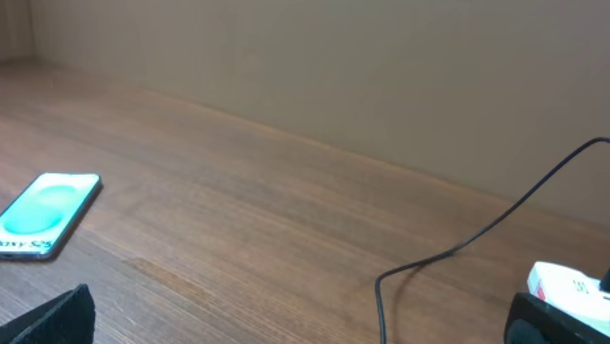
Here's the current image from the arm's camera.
> what is distance of the spot at (x=230, y=236) to the camera
Round it.
44 centimetres
> Distance, the spot at (x=404, y=278) to the spot at (x=256, y=61)? Round it.
43 centimetres
> what is distance of the spot at (x=454, y=84) to the camera
Round it.
56 centimetres
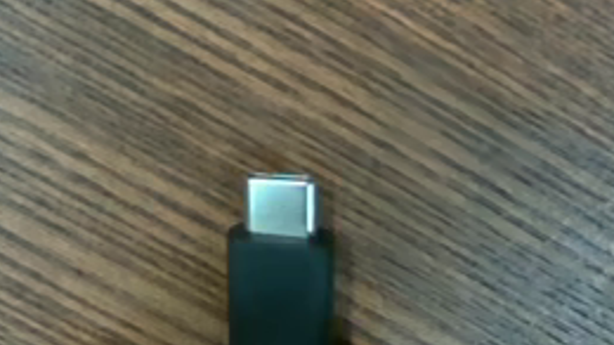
> what is distance of the spot at (x=400, y=48) to the camera
Round it.
9 centimetres
> Distance, the spot at (x=112, y=206) to the spot at (x=466, y=147)? Round it.
4 centimetres
> what is distance of the spot at (x=253, y=50) to the camera
Round it.
9 centimetres
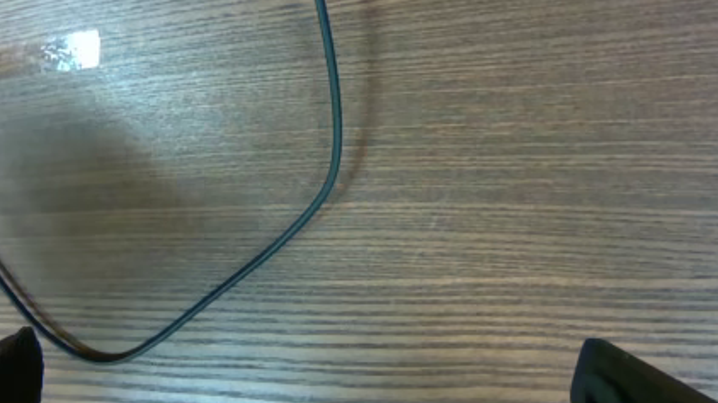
> what is distance of the spot at (x=351, y=400) to the camera
Round it.
26 centimetres
> Distance, the spot at (x=244, y=254) to the spot at (x=669, y=84)? Round it.
19 centimetres
> what is distance of the spot at (x=560, y=0) to the camera
Round it.
22 centimetres
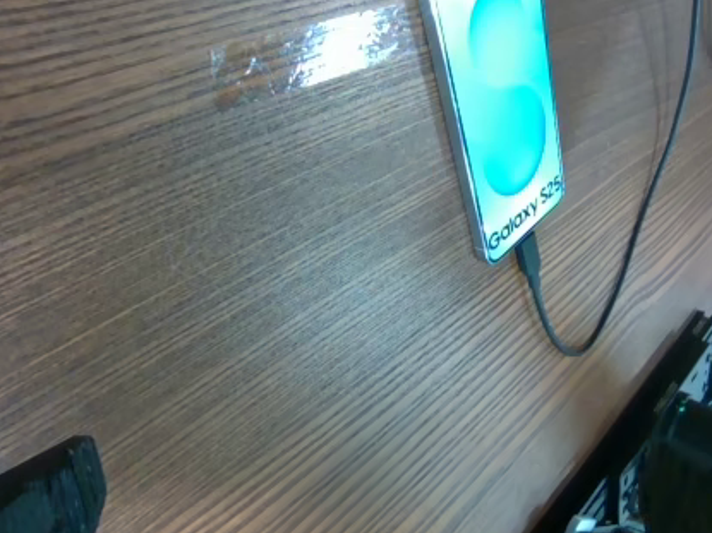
> what is distance of the spot at (x=40, y=525) to the camera
Round it.
8 centimetres
> Distance, the spot at (x=206, y=425) to the spot at (x=628, y=266)? Round it.
34 centimetres
> what is distance of the spot at (x=628, y=266) to the camera
Round it.
40 centimetres
